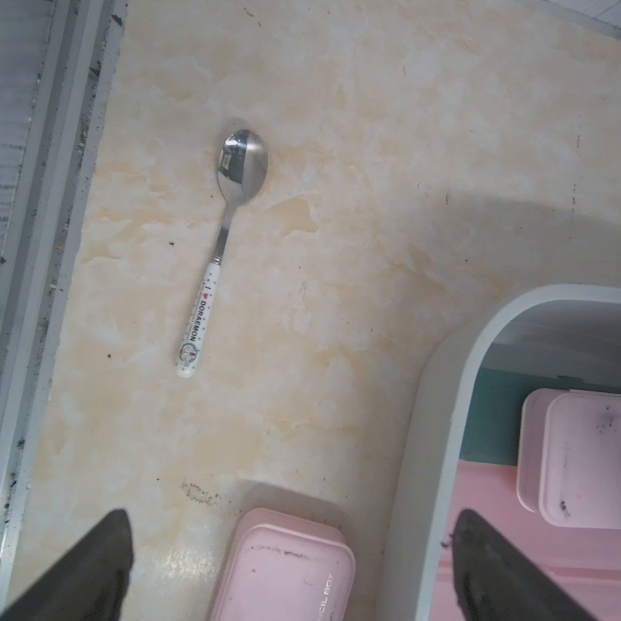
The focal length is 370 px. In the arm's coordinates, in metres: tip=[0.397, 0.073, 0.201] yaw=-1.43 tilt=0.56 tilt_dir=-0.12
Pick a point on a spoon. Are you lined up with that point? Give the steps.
Spoon: pixel (226, 237)
Going straight down, the gripper lands at: (241, 398)
Error right in the picture ≈ -0.012 m
Error up in the picture ≈ 0.116 m
Picture right, in the arm's axes = (cos(yaw), sin(yaw)) = (cos(-1.43), sin(-1.43)) = (0.140, -0.990)
Picture up, in the arm's axes = (-sin(yaw), cos(yaw)) = (0.990, 0.140)
Move = error right · picture right + error up · picture up = -0.012 · (0.140, -0.990) + 0.116 · (0.990, 0.140) = (0.113, 0.028) m
New position = tip + move = (0.397, 0.073) + (0.113, 0.028) = (0.510, 0.101) m
Length of the move = √(0.113² + 0.028²) = 0.116 m
Lined up (within 0.02 m)? 0.116 ≥ 0.02, so no
